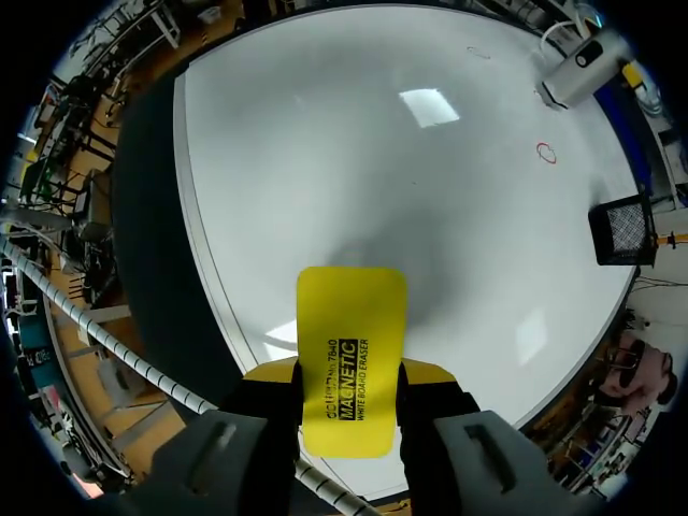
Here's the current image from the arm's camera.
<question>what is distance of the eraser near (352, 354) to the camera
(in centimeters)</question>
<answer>around 8.8cm</answer>
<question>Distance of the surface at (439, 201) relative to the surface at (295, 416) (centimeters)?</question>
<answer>around 15.9cm</answer>
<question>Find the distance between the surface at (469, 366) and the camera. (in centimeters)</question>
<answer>around 15.1cm</answer>
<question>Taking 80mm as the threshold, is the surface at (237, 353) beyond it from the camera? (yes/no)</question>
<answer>yes</answer>
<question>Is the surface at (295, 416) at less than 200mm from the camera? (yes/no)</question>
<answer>yes</answer>
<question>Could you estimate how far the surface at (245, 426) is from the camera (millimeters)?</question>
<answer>around 48mm</answer>
